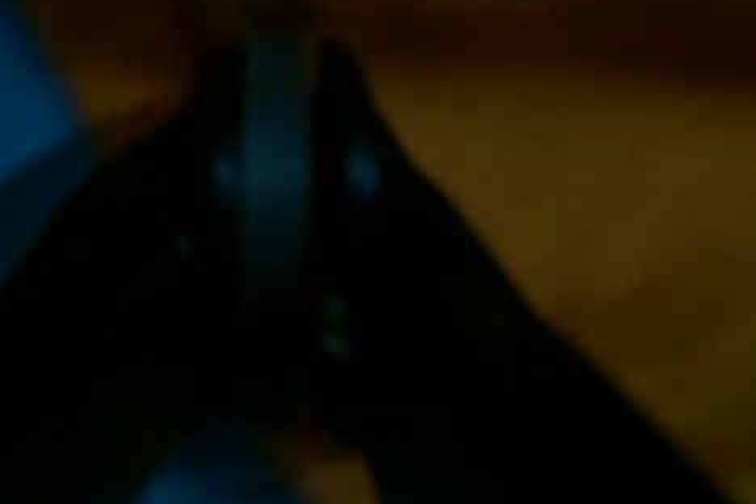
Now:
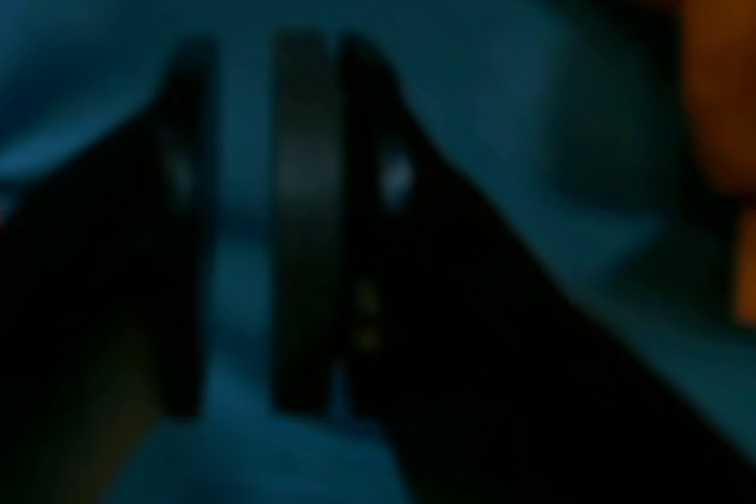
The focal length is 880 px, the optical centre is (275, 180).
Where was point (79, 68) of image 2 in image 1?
out of view
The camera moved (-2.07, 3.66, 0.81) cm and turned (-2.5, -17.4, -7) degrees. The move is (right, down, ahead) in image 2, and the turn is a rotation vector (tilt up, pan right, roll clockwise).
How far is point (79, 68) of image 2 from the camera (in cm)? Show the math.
In image 1: out of view, so can't triangulate
Depth ~ 18.7 cm
